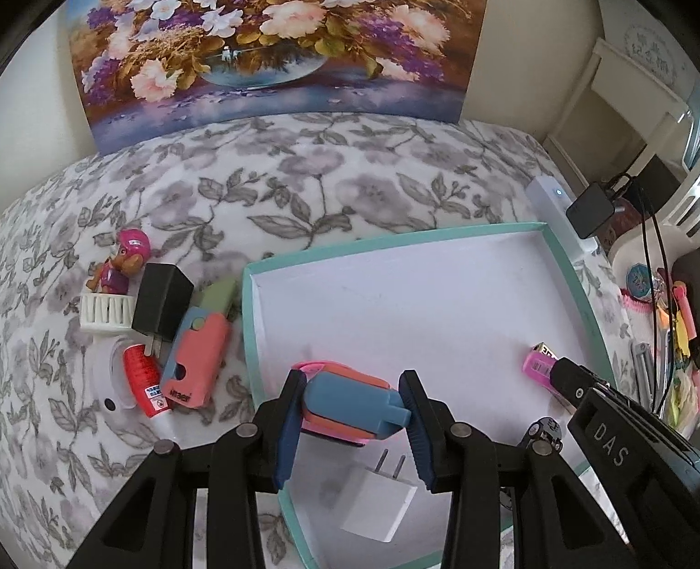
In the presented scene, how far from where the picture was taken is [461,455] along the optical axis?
0.211 ft

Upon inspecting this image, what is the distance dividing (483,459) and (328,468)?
13.4 cm

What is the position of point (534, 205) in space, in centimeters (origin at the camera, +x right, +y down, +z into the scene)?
(23.4, -10.6, 29.3)

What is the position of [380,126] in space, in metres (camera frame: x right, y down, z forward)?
(0.040, -0.212, 0.333)

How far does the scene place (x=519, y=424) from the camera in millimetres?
175

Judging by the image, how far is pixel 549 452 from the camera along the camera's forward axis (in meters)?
0.06

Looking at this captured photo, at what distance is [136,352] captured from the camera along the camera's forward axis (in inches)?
6.16

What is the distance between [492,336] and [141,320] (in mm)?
270

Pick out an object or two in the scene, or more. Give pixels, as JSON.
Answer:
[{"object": "cream wall", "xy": [502, 58]}]

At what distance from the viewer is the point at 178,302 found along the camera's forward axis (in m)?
0.18

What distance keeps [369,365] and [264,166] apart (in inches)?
9.23

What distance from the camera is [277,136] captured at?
0.31m

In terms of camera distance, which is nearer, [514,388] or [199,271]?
[514,388]

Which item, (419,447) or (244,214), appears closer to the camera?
(419,447)

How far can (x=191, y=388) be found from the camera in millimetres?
156

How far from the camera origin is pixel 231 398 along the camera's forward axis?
6.89 inches

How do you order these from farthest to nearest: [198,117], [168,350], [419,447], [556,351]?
[198,117]
[556,351]
[168,350]
[419,447]

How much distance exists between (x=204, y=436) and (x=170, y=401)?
3.7cm
